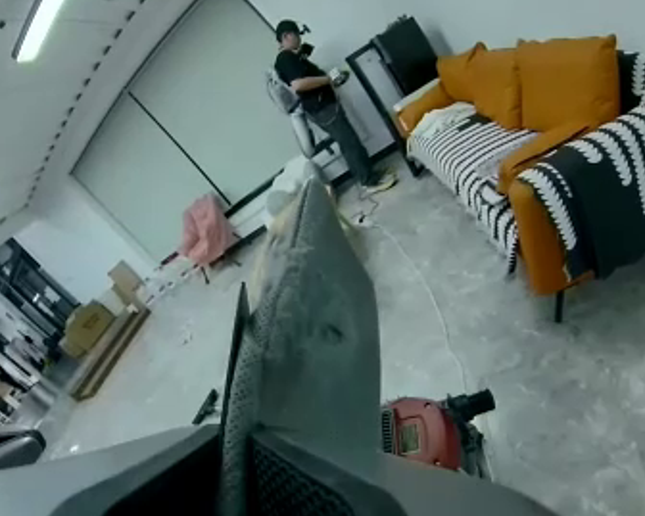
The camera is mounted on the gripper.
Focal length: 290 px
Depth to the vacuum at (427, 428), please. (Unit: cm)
The vacuum at (427, 428) sits about 52.8 centimeters away.
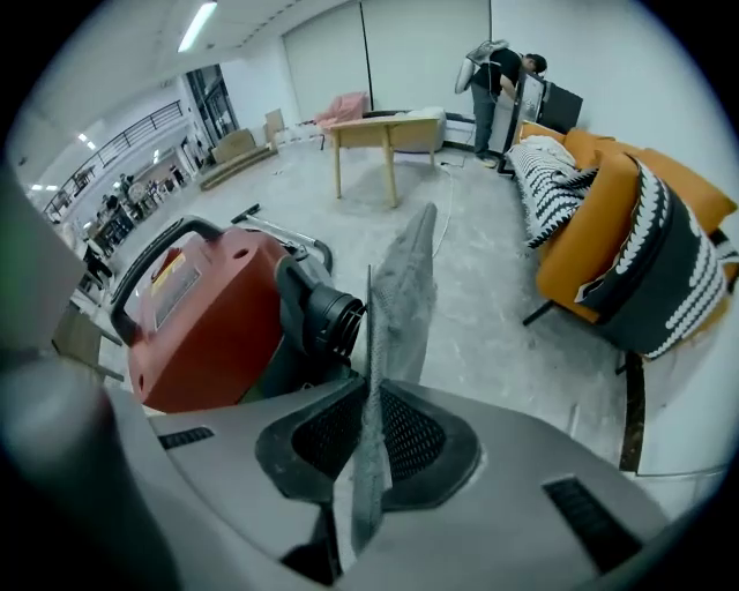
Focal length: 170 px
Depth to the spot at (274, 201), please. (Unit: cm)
The spot at (274, 201) sits about 124.6 centimeters away.
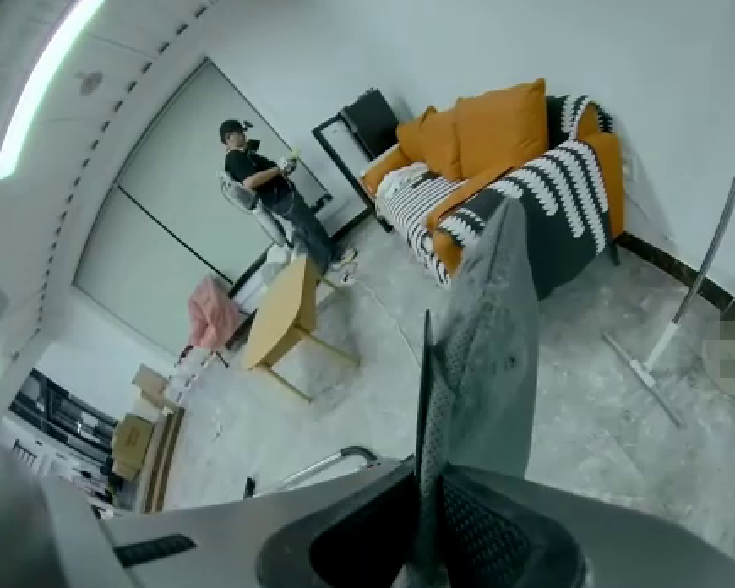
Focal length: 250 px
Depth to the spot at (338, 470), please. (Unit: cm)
The spot at (338, 470) sits about 102.6 centimeters away.
